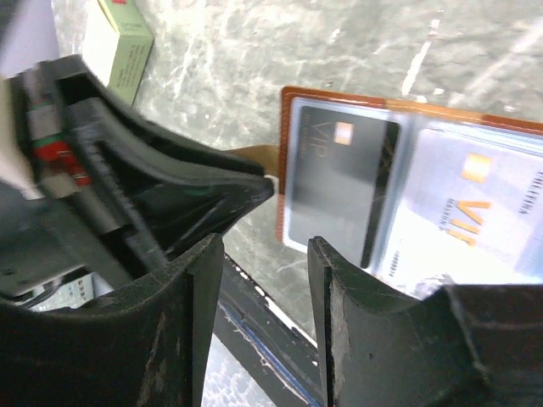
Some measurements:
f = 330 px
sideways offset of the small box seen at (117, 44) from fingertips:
0.134 m left
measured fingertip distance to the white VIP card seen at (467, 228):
0.087 m
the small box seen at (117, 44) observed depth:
0.281 m
